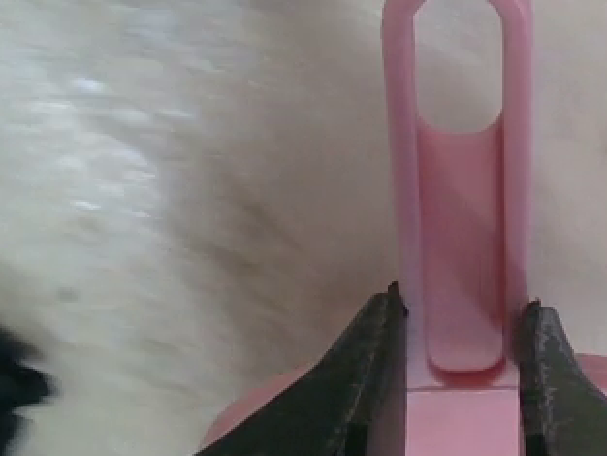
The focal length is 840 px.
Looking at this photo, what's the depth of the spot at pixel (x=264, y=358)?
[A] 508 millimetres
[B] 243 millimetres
B
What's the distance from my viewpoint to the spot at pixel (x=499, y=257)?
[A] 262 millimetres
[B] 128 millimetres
B
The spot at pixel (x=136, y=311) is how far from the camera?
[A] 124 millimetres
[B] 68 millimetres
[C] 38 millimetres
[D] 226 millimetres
D
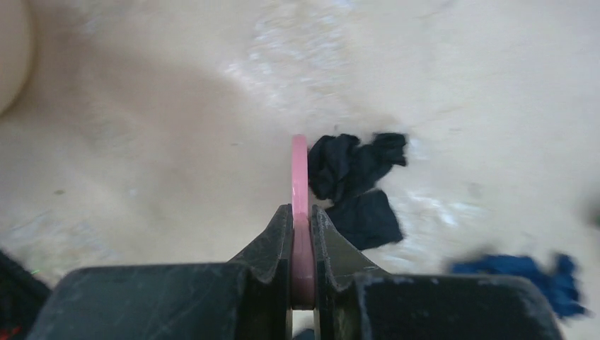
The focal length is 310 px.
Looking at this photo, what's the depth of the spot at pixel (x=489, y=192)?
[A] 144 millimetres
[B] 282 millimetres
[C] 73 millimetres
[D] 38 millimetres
B
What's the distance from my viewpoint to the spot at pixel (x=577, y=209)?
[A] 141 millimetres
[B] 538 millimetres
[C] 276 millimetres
C
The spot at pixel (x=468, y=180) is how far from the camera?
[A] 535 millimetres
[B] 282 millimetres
B
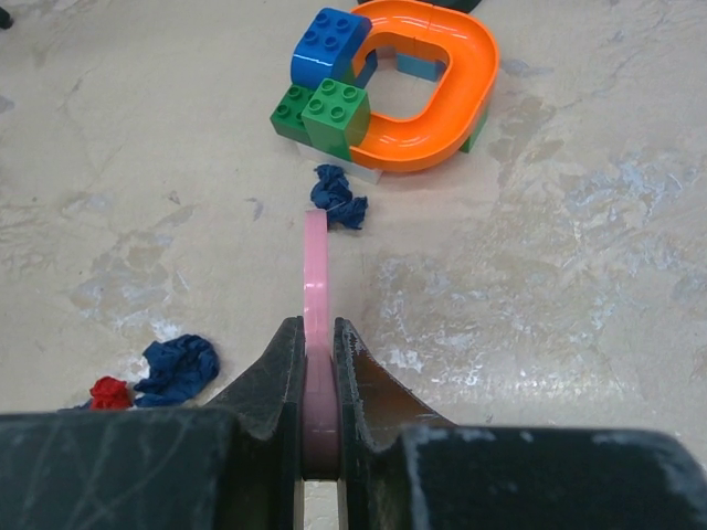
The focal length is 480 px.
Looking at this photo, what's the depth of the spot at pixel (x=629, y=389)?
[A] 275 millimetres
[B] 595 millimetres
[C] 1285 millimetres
A
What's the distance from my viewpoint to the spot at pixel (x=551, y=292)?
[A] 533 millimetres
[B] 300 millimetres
B
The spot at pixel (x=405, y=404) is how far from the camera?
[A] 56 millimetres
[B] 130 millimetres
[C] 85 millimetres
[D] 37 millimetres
C
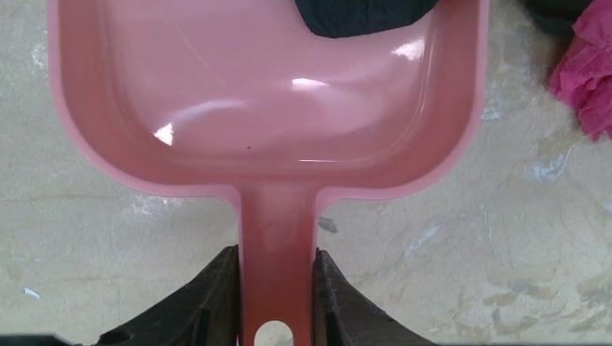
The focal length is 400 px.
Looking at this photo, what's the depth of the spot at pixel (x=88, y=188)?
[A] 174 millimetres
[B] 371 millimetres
A
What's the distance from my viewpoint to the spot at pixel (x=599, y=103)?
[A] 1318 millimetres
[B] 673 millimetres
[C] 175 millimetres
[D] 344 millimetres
C
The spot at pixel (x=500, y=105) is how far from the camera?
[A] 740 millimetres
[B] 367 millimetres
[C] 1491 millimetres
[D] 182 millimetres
D
